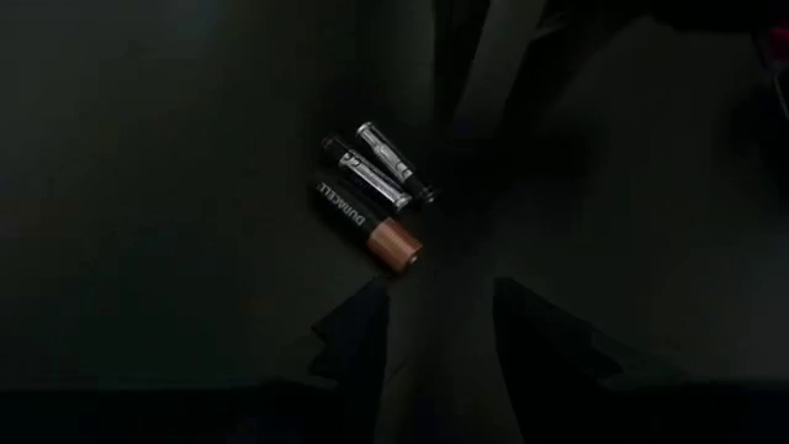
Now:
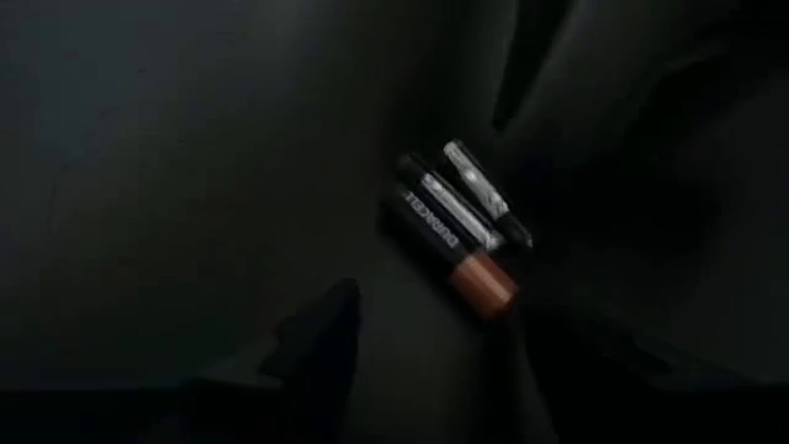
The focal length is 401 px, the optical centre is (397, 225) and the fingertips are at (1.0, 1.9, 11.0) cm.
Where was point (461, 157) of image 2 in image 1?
[371, 136]
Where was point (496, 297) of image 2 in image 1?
[403, 254]
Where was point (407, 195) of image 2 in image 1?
[321, 186]
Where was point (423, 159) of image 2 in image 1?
[342, 141]
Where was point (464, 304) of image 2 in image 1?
[381, 262]
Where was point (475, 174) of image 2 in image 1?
[383, 148]
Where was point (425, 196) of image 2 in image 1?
[346, 172]
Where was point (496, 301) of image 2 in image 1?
[402, 257]
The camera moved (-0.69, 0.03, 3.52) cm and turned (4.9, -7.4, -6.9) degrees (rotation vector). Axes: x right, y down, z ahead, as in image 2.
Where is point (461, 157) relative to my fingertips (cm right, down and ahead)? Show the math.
Same point in image 1: (371, 136)
Lens distortion: small
With the camera's turn undone = (371, 136) rotated by (-4.9, 7.4, 6.9) degrees = (431, 172)
Parallax in x = 431 − 461 = -30 px
Pixels from centre = 431 − 397 = 34 px
Depth = (focal length × move right − pixels from centre × move ahead) ÷ parallax = (401 × (-0.69) − 34 × 3.52) ÷ (-30) = (-276.69 − 119.68) ÷ (-30) = -396.37 ÷ (-30) = 13.2 cm
Right of the camera = (x − centre x) × depth ÷ focal length = (461 − 397) × 13.2 ÷ 401 = 2.1 cm
Down from the camera = (y − centre y) × depth ÷ focal length = (157 − 225) × 13.2 ÷ 401 = -2.2 cm
From the fingertips = (right, down, depth) − fingertips = (2.1, -2.2, 13.2) − (1.0, 1.9, 11.0) = (1.1, -4.1, 2.2) cm
Would the fingertips close on that exact spot? no
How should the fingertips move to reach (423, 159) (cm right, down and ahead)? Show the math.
Same point in image 1: (342, 141)
Lens distortion: small
With the camera's turn undone = (342, 141) rotated by (-4.9, 7.4, 6.9) degrees = (403, 174)
Parallax in x = 403 − 423 = -20 px
Pixels from centre = 403 − 397 = 6 px
Depth = (focal length × move right − pixels from centre × move ahead) ÷ parallax = (401 × (-0.69) − 6 × 3.52) ÷ (-20) = (-276.69 − 21.12) ÷ (-20) = -297.81 ÷ (-20) = 14.9 cm
Right of the camera = (x − centre x) × depth ÷ focal length = (423 − 397) × 14.9 ÷ 401 = 1.0 cm
Down from the camera = (y − centre y) × depth ÷ focal length = (159 − 225) × 14.9 ÷ 401 = -2.5 cm
From the fingertips = (right, down, depth) − fingertips = (1.0, -2.5, 14.9) − (1.0, 1.9, 11.0) = (0.0, -4.4, 3.9) cm
Would the fingertips close on that exact spot? no
